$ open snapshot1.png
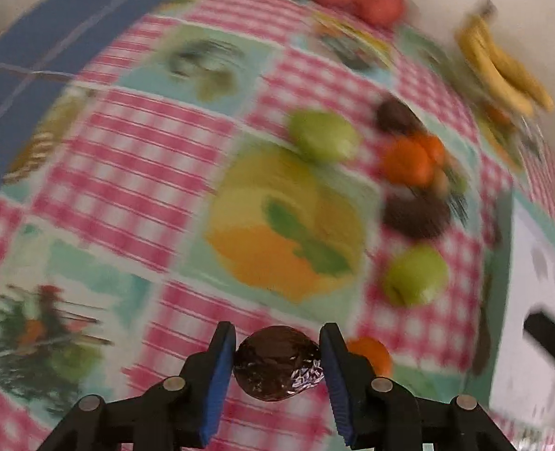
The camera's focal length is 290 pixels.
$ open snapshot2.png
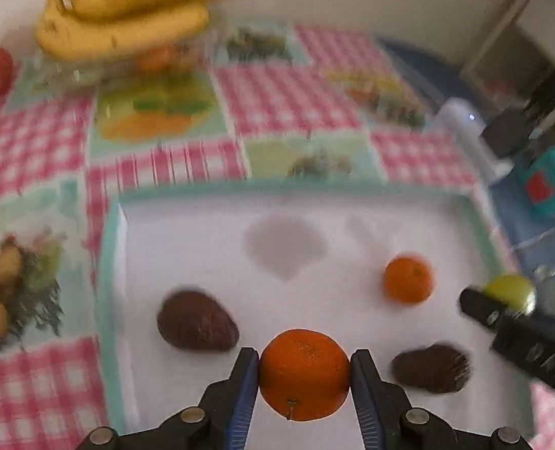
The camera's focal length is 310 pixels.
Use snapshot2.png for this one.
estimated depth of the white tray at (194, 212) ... 21 cm
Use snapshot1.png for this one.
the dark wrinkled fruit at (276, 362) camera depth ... 10 cm
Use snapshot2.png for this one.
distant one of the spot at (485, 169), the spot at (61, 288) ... the spot at (485, 169)
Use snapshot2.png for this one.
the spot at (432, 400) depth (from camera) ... 18 cm
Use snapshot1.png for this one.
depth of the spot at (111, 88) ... 20 cm
